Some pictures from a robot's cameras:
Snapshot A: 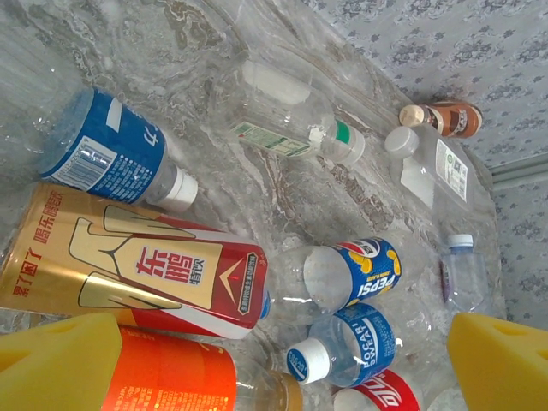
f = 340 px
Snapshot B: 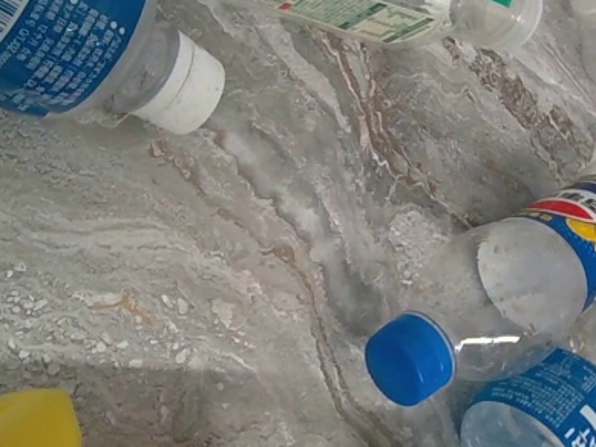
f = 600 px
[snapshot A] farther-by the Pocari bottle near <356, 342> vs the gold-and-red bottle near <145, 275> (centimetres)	10
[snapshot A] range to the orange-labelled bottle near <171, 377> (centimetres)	17
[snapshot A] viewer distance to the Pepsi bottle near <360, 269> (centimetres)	29
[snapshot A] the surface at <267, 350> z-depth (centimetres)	28
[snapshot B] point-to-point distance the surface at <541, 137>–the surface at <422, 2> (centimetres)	16
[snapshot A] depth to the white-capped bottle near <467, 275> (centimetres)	46
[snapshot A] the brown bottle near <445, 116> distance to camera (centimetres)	51
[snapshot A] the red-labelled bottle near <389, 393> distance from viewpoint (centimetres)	29
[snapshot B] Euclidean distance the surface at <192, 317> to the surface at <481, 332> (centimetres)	10
